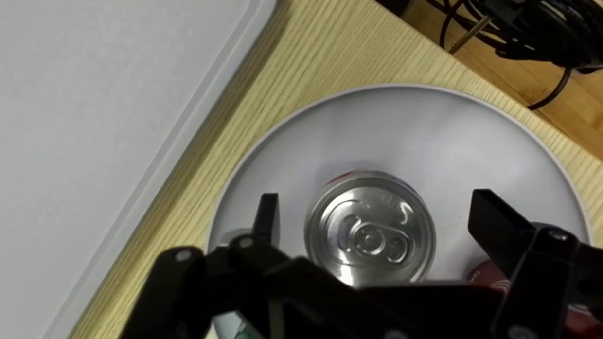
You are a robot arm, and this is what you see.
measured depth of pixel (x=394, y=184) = 6 inches
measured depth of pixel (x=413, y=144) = 10 inches
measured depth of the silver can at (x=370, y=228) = 6 inches
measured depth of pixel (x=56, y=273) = 11 inches
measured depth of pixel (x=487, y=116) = 9 inches
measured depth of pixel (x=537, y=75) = 36 inches
